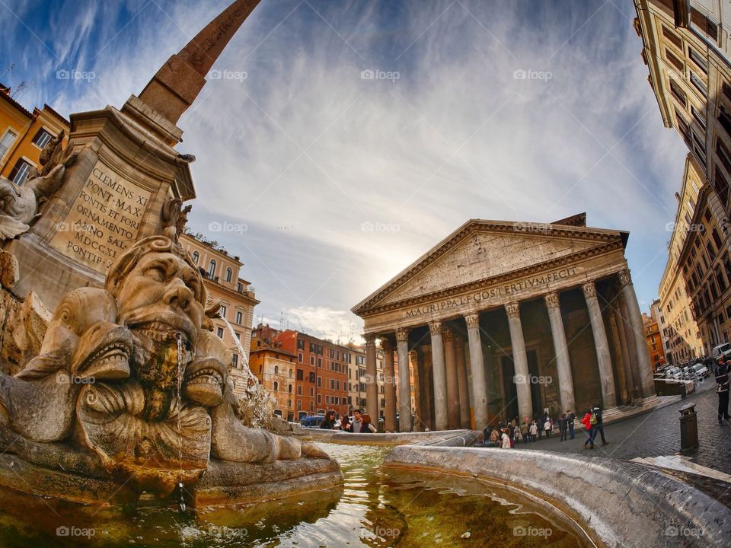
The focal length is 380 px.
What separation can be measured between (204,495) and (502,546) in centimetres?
169

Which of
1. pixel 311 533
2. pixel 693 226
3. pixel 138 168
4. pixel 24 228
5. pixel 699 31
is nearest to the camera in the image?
pixel 311 533

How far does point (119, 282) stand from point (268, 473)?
1.89 meters

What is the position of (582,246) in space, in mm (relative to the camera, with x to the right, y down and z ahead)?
(11160, -1393, 19797)

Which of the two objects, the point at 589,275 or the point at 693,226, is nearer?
the point at 589,275

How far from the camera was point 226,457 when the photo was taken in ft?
8.55

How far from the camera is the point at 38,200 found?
448 cm

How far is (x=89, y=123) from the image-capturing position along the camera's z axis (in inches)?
205

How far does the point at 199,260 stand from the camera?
30.4m

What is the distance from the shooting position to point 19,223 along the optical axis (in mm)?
4020

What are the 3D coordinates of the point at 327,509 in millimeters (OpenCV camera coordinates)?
(-256, 1569, 2559)

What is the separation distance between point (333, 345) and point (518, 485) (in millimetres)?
48047

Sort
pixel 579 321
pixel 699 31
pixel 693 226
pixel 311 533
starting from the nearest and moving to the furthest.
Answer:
1. pixel 311 533
2. pixel 699 31
3. pixel 579 321
4. pixel 693 226

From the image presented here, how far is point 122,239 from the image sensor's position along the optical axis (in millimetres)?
5219

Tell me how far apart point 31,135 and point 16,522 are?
27.8 meters

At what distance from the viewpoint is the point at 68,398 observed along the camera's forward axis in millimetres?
2061

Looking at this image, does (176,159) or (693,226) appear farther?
(693,226)

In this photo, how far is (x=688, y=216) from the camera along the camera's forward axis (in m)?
32.8

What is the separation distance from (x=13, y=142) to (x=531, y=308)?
31.2 metres

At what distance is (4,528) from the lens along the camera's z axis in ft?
4.78

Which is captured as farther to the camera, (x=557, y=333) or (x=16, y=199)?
(x=557, y=333)

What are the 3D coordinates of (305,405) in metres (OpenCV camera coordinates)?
(-6.84, 15.04, 44.00)

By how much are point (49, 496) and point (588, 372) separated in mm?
26112
